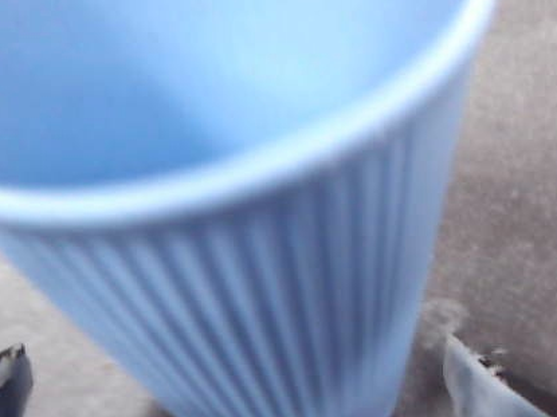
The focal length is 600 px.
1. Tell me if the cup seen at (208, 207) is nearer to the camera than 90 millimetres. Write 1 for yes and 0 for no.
1
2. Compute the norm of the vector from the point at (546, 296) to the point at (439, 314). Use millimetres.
~28 millimetres
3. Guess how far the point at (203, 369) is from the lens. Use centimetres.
~8.7 centimetres
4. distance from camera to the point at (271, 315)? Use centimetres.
~7.6 centimetres
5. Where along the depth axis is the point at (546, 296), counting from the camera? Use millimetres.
~163 millimetres
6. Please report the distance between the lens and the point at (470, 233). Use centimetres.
~18.3 centimetres
